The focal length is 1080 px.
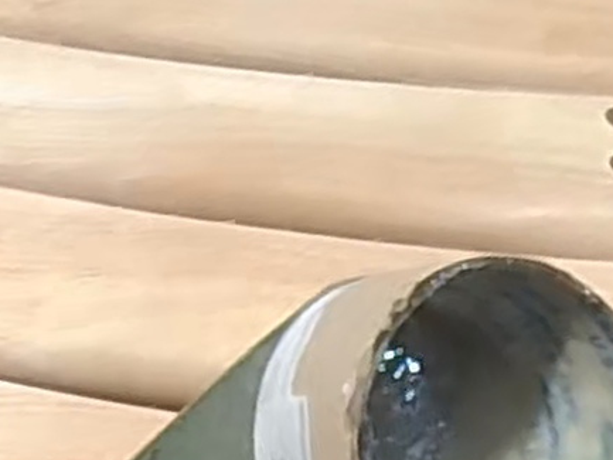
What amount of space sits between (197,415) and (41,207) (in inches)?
6.40

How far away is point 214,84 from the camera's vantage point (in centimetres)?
43.4

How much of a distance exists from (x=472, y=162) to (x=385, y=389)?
0.525ft

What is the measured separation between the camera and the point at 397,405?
0.933 ft

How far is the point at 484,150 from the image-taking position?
427 millimetres

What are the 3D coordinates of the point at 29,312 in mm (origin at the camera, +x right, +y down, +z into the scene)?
(-96, 29, 369)

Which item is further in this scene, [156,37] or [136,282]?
[156,37]

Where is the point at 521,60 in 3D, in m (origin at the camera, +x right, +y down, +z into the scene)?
(0.085, -0.069, 0.452)

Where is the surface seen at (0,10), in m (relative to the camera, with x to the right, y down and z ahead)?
(-0.131, -0.094, 0.448)

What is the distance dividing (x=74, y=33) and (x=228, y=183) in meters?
0.099

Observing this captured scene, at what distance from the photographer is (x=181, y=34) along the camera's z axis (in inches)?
17.55

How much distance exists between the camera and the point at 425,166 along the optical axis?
0.421 meters

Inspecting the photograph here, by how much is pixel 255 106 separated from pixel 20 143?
94mm

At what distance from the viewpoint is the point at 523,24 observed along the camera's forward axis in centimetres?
46.3

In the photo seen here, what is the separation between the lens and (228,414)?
0.261m

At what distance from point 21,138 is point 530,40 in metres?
0.211

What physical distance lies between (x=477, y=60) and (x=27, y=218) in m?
0.192

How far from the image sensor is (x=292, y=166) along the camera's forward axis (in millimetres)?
415

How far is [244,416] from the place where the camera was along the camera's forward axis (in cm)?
26.3
